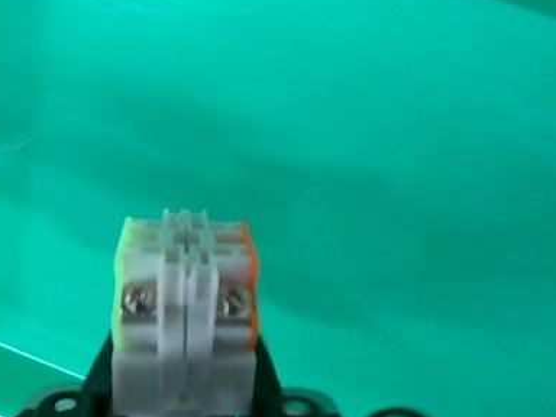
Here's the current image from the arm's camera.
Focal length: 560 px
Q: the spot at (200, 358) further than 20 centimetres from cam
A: No.
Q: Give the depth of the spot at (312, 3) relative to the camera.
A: 15.2 centimetres.
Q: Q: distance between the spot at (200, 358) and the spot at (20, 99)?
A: 11.6 centimetres.
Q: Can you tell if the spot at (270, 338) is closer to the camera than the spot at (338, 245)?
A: No.
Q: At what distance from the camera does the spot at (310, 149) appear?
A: 17.7 centimetres.
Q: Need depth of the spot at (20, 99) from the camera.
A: 18.1 centimetres.
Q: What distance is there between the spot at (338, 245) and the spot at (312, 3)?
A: 8.2 centimetres.
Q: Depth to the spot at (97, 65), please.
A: 17.1 centimetres.
